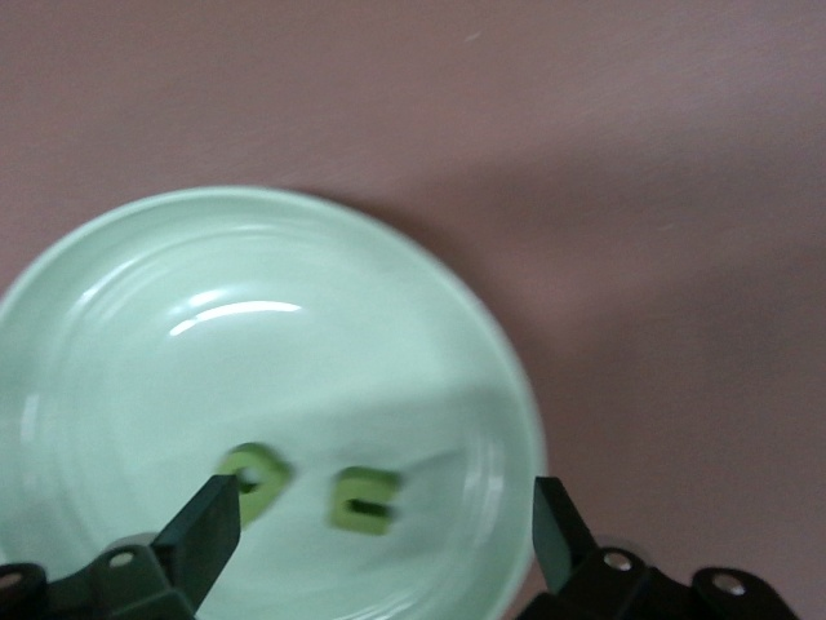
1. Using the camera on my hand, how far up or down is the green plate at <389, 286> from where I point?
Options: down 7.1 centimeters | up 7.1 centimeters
up 7.1 centimeters
